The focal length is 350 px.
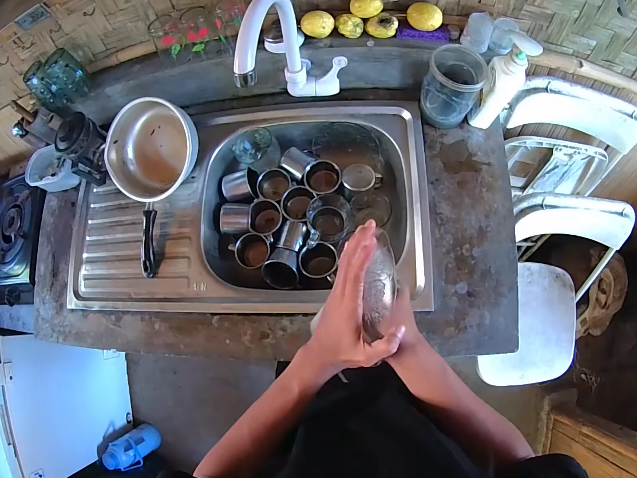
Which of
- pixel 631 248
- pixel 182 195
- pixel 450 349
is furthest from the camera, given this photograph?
pixel 631 248

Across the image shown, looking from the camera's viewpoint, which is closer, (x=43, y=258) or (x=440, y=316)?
(x=440, y=316)

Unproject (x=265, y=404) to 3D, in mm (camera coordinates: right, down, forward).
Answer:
(-67, 198, 390)

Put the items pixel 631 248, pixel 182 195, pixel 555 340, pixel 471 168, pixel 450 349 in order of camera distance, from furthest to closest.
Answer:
pixel 631 248 → pixel 555 340 → pixel 182 195 → pixel 471 168 → pixel 450 349

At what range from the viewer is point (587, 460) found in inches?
28.75

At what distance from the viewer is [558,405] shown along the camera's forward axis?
1.061 metres

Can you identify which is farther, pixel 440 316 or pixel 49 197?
pixel 49 197

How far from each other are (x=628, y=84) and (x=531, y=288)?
68.8 cm

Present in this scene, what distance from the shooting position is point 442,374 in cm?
36.6

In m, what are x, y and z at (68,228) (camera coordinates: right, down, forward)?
(-0.571, -0.041, 0.656)

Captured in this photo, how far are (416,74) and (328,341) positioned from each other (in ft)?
1.654

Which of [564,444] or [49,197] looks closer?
[49,197]

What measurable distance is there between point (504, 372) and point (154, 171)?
1.061 meters

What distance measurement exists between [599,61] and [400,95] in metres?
0.464

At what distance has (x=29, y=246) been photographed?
658 mm

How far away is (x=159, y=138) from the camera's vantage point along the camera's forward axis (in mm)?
628

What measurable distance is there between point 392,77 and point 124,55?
537 millimetres

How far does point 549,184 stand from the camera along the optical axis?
79.4 centimetres

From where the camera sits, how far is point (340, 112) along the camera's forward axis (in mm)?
642

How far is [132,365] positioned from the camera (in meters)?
1.393

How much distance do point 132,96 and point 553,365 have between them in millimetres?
1334

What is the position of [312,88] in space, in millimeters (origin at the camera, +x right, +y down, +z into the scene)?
(-14, -254, 554)

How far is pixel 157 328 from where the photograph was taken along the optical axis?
0.588 meters
